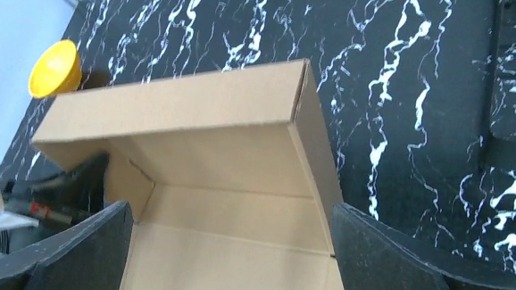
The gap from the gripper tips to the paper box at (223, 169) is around 23.6 centimetres.
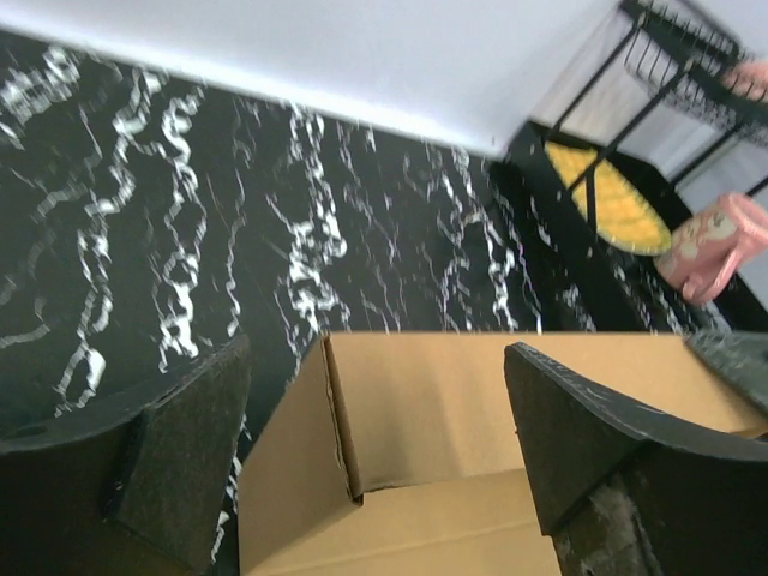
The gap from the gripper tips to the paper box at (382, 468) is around 3.5 centimetres.
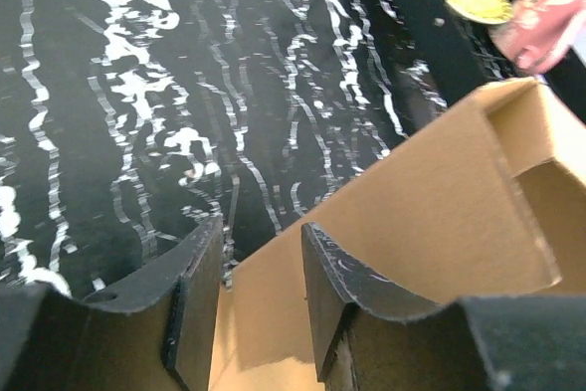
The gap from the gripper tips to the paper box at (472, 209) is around 7.2 centimetres.
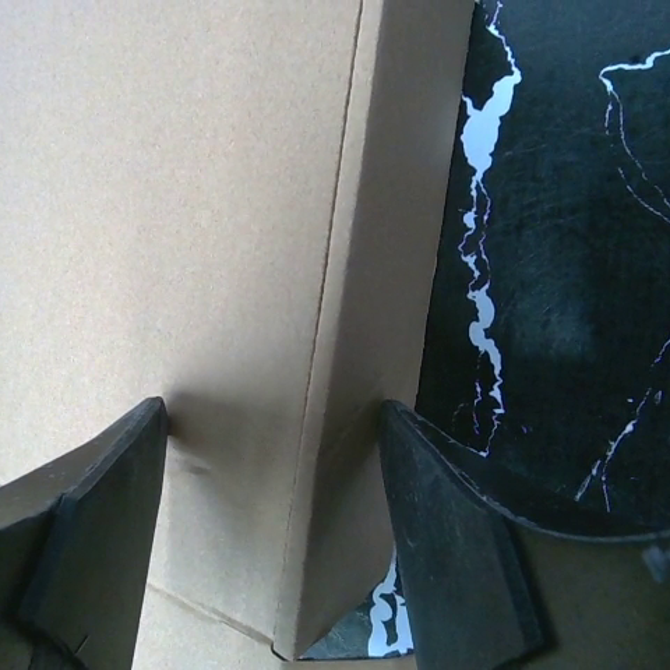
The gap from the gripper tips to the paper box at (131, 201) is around 7.0 centimetres.
